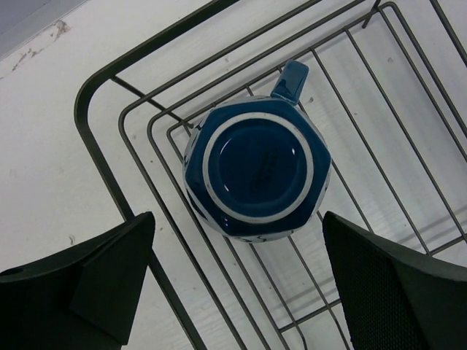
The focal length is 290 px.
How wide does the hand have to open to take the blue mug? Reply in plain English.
0.06 meters

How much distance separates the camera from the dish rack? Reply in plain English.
Roughly 0.15 meters.

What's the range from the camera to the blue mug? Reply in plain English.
0.12 meters.

